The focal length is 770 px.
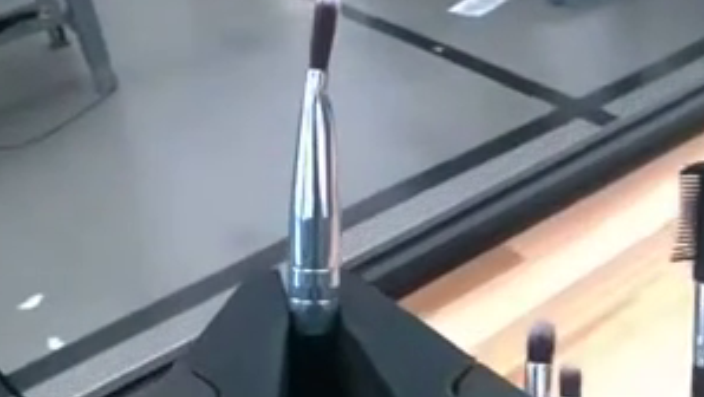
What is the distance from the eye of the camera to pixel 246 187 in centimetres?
206.3

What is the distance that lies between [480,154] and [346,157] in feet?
1.167

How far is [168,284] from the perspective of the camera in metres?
1.758

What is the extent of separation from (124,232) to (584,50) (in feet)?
4.980

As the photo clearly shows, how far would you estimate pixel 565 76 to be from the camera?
7.760 feet

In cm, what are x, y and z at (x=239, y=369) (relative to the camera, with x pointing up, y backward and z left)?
(-1.7, -7.4, 1.1)

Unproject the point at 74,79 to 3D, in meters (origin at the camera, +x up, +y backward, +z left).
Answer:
(0.448, -2.751, 1.046)

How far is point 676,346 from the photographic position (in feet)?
1.080

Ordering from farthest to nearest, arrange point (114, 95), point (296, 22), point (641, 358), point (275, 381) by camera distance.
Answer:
1. point (296, 22)
2. point (114, 95)
3. point (641, 358)
4. point (275, 381)

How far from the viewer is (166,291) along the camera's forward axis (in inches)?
68.60

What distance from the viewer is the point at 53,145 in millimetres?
2361

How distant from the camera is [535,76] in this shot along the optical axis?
2384 millimetres

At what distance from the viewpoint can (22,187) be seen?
7.135 feet

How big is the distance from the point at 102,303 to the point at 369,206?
2.272ft

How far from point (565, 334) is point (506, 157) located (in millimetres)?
1748

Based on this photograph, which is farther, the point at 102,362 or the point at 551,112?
the point at 551,112

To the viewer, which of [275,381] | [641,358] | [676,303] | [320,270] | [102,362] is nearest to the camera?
[275,381]

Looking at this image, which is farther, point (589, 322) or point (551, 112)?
point (551, 112)

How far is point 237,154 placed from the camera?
220.9cm

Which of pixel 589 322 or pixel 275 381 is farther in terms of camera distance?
pixel 589 322

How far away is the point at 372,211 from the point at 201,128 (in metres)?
0.713

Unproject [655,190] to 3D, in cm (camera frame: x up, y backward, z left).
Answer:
(0.5, -41.7, -15.2)

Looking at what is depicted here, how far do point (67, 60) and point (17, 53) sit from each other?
0.299 metres
